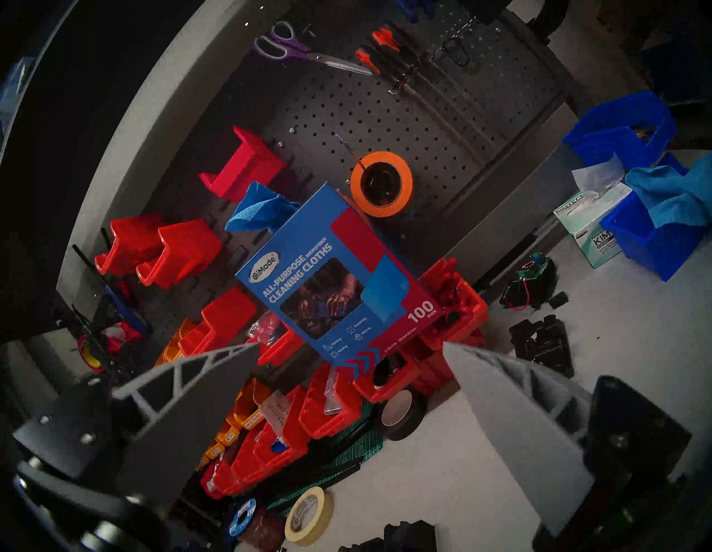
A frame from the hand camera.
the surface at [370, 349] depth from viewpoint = 39 cm
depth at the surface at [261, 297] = 37 cm
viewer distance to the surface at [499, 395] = 7 cm
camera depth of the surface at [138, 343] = 71 cm
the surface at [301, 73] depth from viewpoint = 49 cm
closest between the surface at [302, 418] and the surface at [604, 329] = the surface at [604, 329]
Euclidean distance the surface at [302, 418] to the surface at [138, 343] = 58 cm
